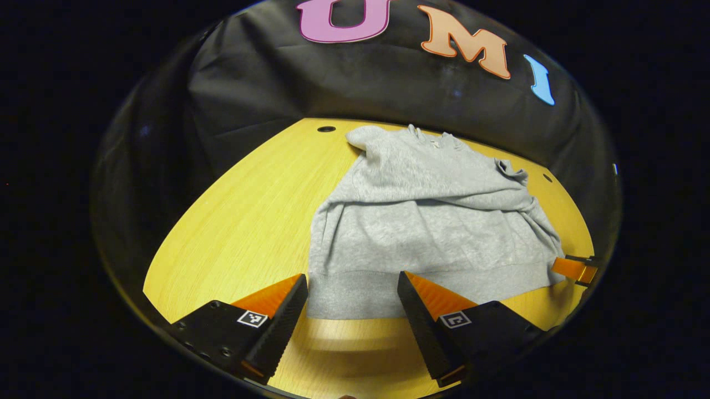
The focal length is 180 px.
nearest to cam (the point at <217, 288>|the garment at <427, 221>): point at <217, 288>
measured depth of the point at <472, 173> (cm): 29.0
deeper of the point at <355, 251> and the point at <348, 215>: point at <348, 215>
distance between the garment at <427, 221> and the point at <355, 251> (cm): 10.8
